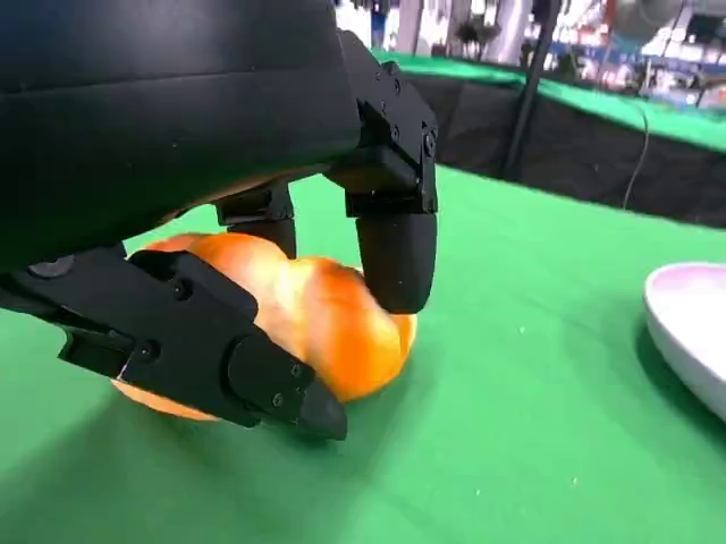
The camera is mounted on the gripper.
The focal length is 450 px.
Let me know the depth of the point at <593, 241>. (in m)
0.369 meters

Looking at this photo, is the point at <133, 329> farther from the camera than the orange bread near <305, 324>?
No

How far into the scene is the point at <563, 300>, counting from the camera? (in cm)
26.0 centimeters

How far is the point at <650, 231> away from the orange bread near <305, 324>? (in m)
0.412 meters

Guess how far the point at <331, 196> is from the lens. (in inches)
15.3 inches

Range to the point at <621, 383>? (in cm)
19.4 centimeters

